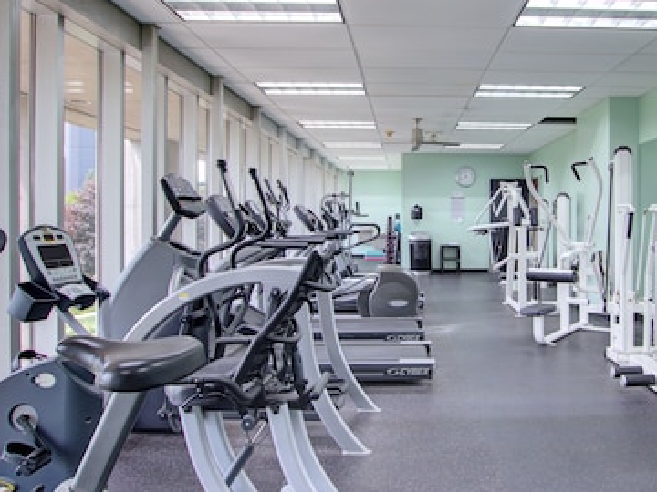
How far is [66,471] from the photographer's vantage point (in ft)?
7.72

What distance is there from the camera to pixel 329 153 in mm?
12298

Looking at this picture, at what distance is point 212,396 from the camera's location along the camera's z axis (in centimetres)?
227

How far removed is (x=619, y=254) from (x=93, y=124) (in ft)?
14.2

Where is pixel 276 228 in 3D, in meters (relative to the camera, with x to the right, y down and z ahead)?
(-0.41, -0.16, 4.82)

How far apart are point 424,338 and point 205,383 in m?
3.62

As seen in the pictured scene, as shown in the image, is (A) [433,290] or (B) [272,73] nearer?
(B) [272,73]

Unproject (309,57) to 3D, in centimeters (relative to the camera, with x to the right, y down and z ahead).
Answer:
(-15, -171, 498)

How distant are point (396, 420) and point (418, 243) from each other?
27.3 ft

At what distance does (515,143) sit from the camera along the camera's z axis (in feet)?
32.4

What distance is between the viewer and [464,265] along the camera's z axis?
1213 cm

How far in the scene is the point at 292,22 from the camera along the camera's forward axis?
4.12m

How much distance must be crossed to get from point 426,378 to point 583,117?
479cm

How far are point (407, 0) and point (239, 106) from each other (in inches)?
148

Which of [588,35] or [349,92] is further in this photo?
[349,92]

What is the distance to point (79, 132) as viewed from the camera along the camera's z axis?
4305 mm

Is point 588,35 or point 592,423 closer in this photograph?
point 592,423

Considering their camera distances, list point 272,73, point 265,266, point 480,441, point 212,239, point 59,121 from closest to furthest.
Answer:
point 265,266 < point 480,441 < point 59,121 < point 272,73 < point 212,239

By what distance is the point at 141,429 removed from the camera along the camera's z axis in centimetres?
355

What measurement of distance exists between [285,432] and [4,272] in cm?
173

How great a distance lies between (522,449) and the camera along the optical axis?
294 cm

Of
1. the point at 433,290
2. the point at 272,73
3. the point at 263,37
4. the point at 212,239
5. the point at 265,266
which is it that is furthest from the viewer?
the point at 433,290

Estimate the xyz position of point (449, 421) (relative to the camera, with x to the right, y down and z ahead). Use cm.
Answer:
(77, 109, 341)
